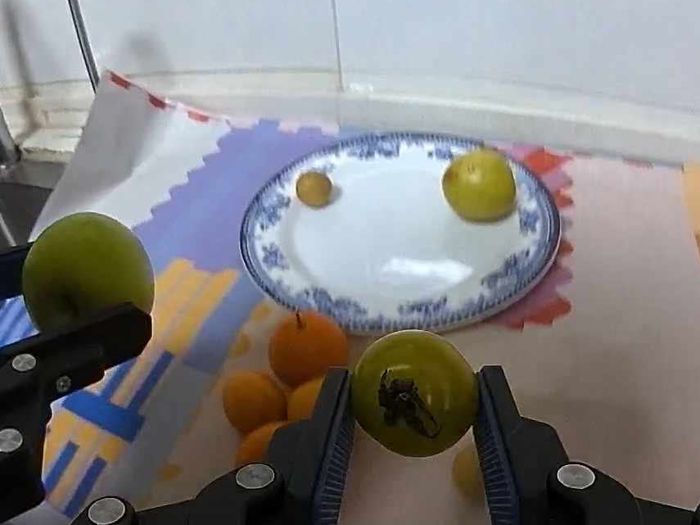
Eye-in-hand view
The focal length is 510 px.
Someone told to hand over the left one of the yellow-green fruit at (478, 183) and the small yellow fruit at (313, 186), as seen in this photo, gives the yellow-green fruit at (478, 183). Was that wrong?
Answer:
Yes.
If this photo were mirrored horizontally, which would appear on the right, the small yellow fruit at (313, 186) or the yellow-green fruit at (478, 183)?
Answer:
The small yellow fruit.
